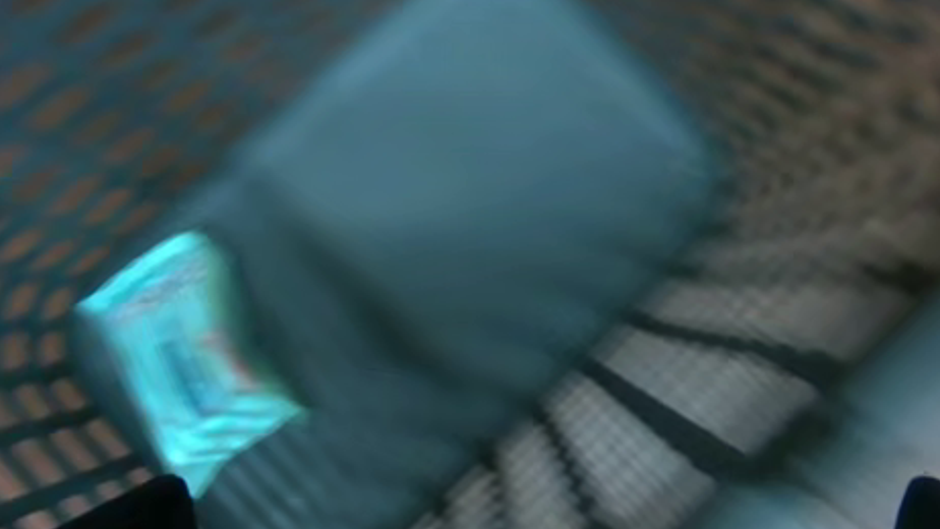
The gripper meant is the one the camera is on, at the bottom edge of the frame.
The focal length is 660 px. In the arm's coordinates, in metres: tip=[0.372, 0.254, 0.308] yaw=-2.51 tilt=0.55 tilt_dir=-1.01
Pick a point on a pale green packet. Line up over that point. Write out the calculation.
Pale green packet: at (210, 393)
Where the gripper would land: (513, 385)
Offset right in the image ~ -0.166 m
Offset up in the image ~ -0.004 m
Image right, in the arm's axes = (cos(yaw), sin(yaw)) = (cos(-2.51), sin(-2.51)) = (-0.807, -0.590)
Image up, in the arm's axes = (-sin(yaw), cos(yaw)) = (0.590, -0.807)
Move = offset right * image right + offset up * image up = -0.166 * (-0.807, -0.590) + (-0.004) * (0.590, -0.807) = (0.132, 0.101) m
New position = tip + move = (0.372, 0.254) + (0.132, 0.101) = (0.504, 0.355) m
Length of the move = sqrt(0.132**2 + 0.101**2) = 0.166 m
Lined up before the move (within 0.02 m)? 0.166 >= 0.02, so no
